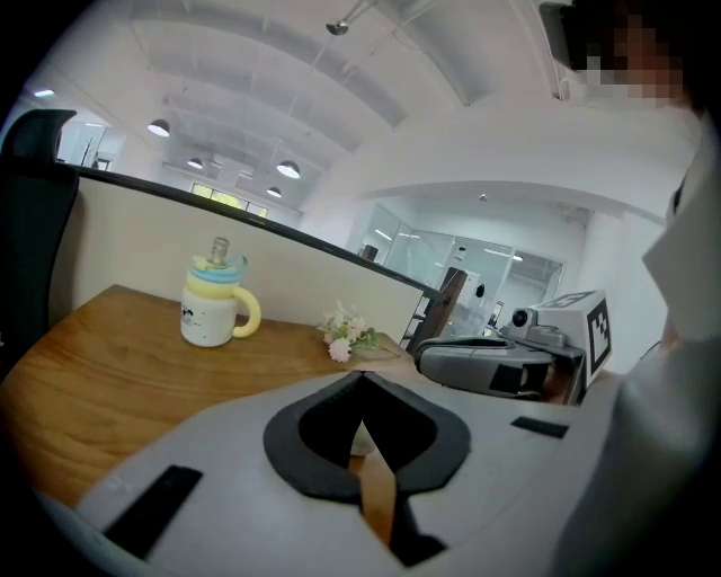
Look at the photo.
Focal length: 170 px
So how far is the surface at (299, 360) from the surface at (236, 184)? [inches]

247.2

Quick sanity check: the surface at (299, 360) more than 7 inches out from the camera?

Yes

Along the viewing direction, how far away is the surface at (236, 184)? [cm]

407.9

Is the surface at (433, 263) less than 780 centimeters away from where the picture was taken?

Yes

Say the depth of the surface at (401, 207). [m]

3.762

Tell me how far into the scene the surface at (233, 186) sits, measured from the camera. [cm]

406.8

